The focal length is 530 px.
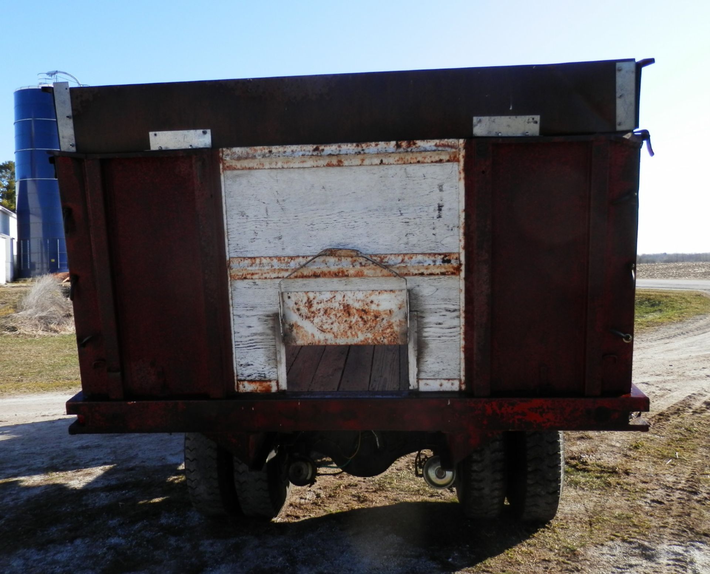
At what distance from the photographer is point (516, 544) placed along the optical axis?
3.48 m

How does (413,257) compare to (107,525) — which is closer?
(413,257)

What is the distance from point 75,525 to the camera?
156 inches

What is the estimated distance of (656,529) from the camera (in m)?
3.68

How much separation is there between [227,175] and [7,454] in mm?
4746

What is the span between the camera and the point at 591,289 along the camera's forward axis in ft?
9.38

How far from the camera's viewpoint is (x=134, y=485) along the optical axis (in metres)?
4.68

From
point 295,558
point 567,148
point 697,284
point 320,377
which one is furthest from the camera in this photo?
point 697,284

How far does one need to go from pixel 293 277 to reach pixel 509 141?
4.58 feet

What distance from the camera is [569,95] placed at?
2801mm

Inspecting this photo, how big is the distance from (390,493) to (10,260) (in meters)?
32.3

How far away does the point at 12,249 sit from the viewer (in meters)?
29.9

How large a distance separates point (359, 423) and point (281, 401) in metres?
0.47

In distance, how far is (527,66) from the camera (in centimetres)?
281

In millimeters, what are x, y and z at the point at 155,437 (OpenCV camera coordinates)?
(-2278, 1723, 6023)

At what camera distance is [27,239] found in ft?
97.8

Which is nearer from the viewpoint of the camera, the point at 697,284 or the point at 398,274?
the point at 398,274

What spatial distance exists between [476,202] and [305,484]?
236 cm

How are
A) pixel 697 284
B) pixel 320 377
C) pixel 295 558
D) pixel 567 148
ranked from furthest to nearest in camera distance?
pixel 697 284
pixel 320 377
pixel 295 558
pixel 567 148

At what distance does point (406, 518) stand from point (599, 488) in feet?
5.63

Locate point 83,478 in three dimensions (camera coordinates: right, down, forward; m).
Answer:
(-2.53, 1.79, 4.91)

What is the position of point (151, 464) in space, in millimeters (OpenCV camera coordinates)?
(-2001, 1745, 5176)
